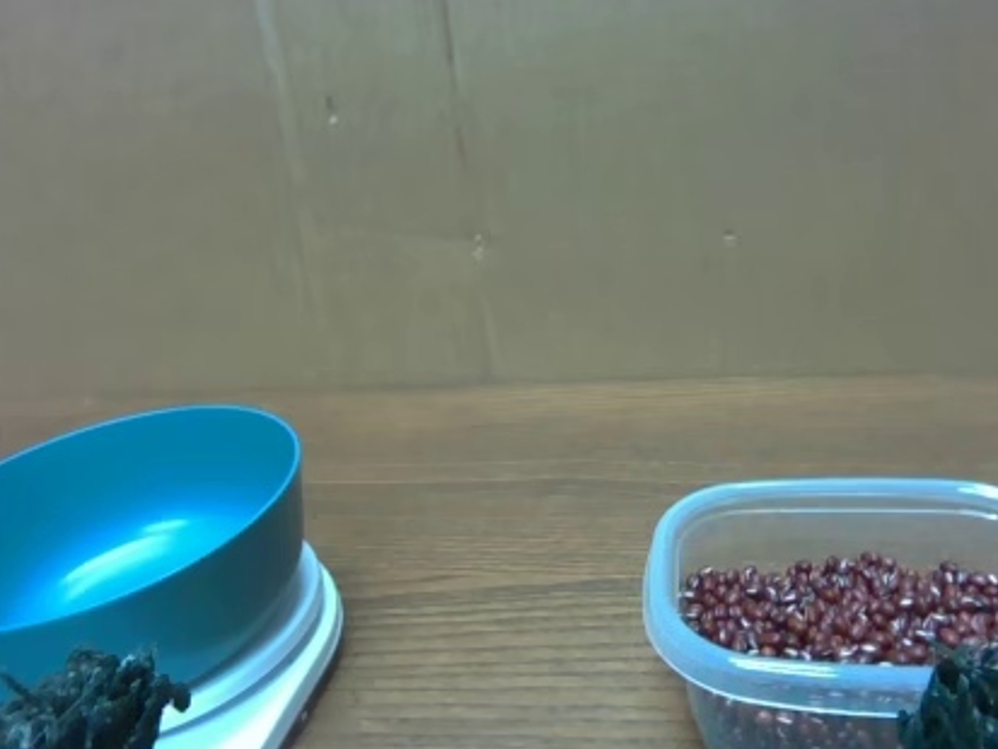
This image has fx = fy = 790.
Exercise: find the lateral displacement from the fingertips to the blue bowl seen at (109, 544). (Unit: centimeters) 22.1 cm left, more or less.
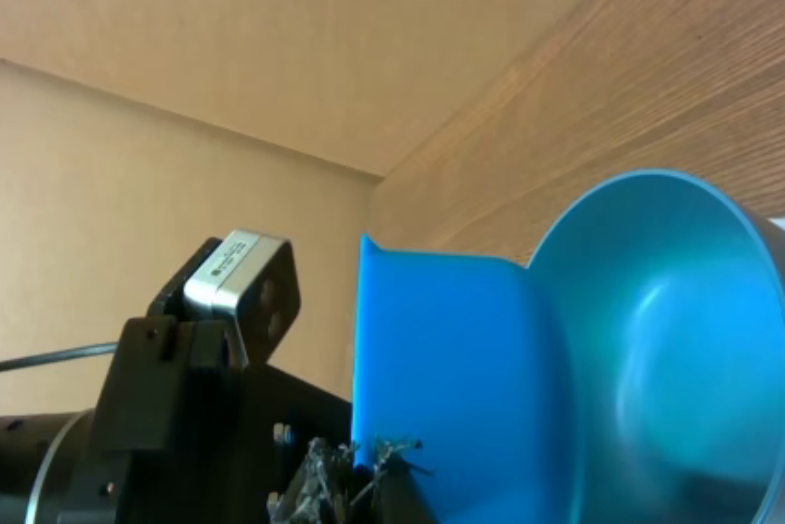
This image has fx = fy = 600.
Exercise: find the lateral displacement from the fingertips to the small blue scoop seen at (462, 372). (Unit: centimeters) 1.8 cm right, more or less.
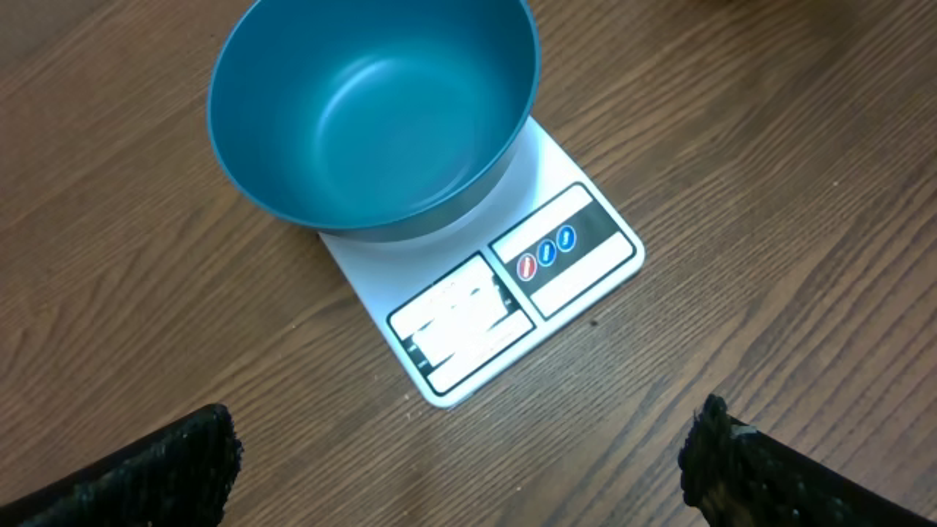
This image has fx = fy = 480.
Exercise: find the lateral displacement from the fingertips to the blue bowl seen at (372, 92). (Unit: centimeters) 6.2 cm left, more or less.
